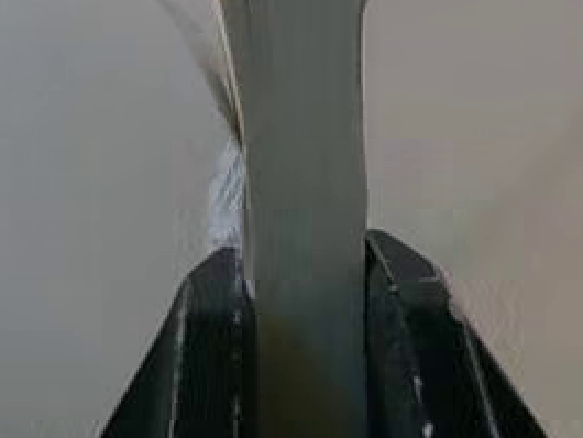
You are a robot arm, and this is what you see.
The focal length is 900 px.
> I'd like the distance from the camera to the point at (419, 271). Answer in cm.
Around 9.4 cm.
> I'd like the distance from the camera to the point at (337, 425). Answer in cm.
Around 9.3 cm.
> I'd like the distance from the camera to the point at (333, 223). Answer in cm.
Around 9.9 cm.
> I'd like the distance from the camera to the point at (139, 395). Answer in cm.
Around 8.0 cm.
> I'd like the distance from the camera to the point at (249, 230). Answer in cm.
Around 9.6 cm.
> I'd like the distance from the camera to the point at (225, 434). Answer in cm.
Around 7.6 cm.
